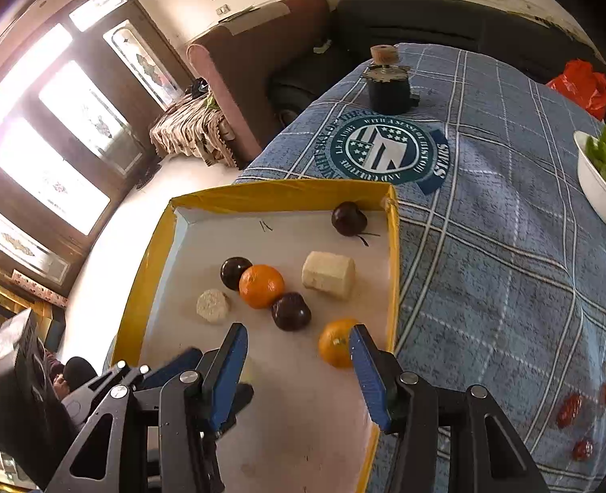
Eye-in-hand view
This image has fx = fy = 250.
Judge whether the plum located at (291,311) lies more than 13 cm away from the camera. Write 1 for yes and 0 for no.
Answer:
1
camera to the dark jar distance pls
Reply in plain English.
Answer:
Looks like 25.0 cm.
